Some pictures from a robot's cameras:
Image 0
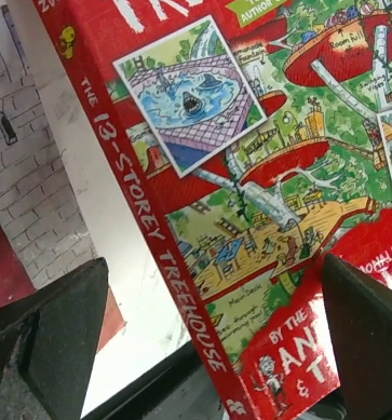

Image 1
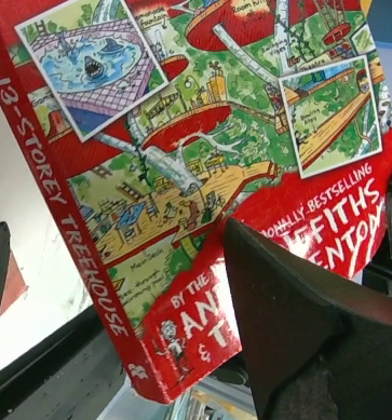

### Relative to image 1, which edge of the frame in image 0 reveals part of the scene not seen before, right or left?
left

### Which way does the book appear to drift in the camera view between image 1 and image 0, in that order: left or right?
right

